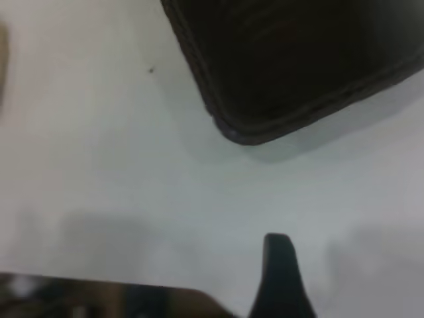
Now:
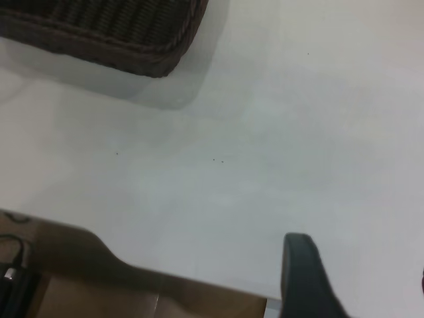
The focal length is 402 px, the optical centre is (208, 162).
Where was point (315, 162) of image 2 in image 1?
[419, 174]
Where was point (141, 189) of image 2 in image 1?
[230, 240]
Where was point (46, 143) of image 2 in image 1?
[129, 207]
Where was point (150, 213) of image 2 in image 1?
[245, 264]
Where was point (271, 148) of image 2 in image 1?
[362, 167]
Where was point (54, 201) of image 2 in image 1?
[151, 266]
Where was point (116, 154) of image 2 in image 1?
[197, 205]
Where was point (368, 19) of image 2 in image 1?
out of view
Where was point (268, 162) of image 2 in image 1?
[363, 184]
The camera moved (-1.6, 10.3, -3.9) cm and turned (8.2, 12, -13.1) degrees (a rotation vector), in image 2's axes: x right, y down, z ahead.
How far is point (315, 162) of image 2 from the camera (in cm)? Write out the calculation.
In image 1: (419, 174)
Lens distortion: small
With the camera's turn undone = (419, 174) rotated by (-8.2, -12, 13.1) degrees = (311, 264)
Parallax in y = 264 − 162 = 102 px
Pixels from centre = 264 − 162 = 102 px
Depth = (focal length × move down − pixels from centre × move ahead) / parallax = (402 × 10.3 − 102 × (-3.9)) / 102 = (4140.6 − (-397.8)) / 102 = 4538.4 / 102 = 44.5 cm
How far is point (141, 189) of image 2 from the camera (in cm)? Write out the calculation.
In image 1: (230, 240)
Lens distortion: small
With the camera's turn undone = (230, 240) rotated by (-8.2, -12, 13.1) degrees = (119, 297)
Parallax in y = 297 − 189 = 108 px
Pixels from centre = 297 − 162 = 135 px
Depth = (focal length × move down − pixels from centre × move ahead) / parallax = (402 × 10.3 − 135 × (-3.9)) / 108 = (4140.6 − (-526.5)) / 108 = 4667.1 / 108 = 43.2 cm
